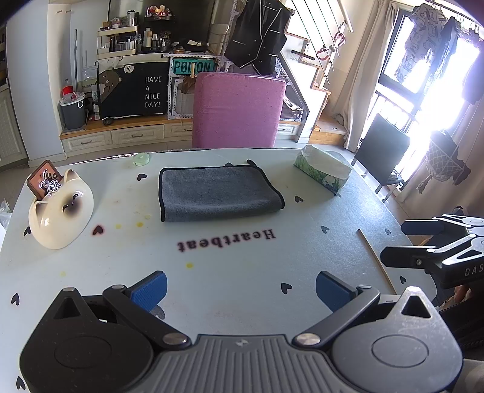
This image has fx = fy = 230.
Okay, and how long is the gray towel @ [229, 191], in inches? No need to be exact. about 12in
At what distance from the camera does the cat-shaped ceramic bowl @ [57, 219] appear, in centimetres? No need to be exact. about 34cm
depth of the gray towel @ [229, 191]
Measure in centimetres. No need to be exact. about 57cm
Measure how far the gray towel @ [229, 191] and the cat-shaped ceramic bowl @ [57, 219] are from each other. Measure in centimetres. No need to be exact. about 41cm
